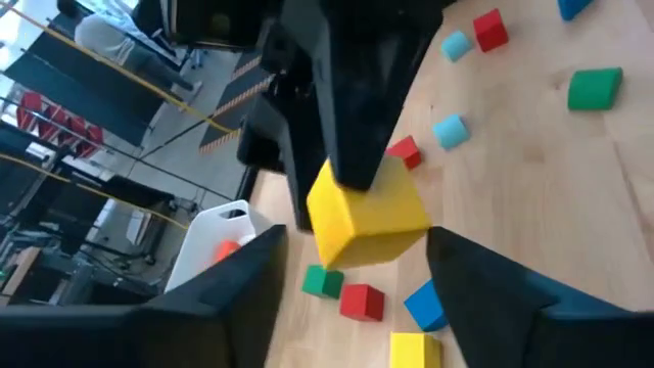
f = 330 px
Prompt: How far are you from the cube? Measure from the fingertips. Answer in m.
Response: 0.01

